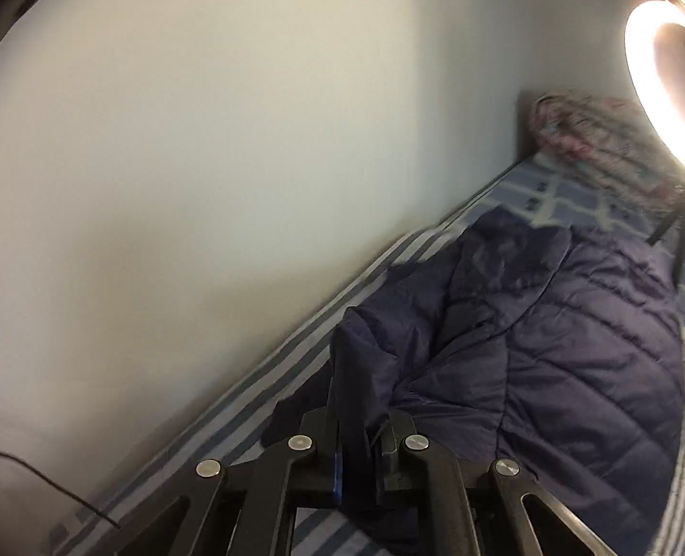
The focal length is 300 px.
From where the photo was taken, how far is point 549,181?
0.634 meters

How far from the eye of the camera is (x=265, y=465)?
5.7 cm

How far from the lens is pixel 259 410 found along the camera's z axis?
0.753 ft

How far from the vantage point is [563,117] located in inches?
22.95

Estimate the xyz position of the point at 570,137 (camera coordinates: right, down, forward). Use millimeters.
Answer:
(659, -434, 597)

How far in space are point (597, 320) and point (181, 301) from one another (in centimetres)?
42.4

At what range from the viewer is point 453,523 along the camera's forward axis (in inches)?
1.43

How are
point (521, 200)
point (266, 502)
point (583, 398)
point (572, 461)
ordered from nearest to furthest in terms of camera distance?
point (266, 502) < point (572, 461) < point (583, 398) < point (521, 200)

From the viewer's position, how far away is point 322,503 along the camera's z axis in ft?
0.176

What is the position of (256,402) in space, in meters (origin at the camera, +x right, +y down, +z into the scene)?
(-0.077, 0.108, 0.236)

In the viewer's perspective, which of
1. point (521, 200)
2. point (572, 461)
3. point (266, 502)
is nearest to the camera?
point (266, 502)

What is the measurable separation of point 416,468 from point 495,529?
0.084 ft

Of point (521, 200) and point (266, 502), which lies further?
point (521, 200)

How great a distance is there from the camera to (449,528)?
35 millimetres

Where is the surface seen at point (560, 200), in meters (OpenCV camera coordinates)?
(0.513, -0.198, 0.543)

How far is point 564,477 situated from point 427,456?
183 millimetres

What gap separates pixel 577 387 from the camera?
0.180 m

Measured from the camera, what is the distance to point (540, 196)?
1.819ft

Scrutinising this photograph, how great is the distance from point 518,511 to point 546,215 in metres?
0.614

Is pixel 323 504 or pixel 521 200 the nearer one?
pixel 323 504

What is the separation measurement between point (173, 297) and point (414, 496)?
24.1 centimetres

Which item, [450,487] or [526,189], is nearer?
[450,487]

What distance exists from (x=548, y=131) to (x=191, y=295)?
0.967 meters
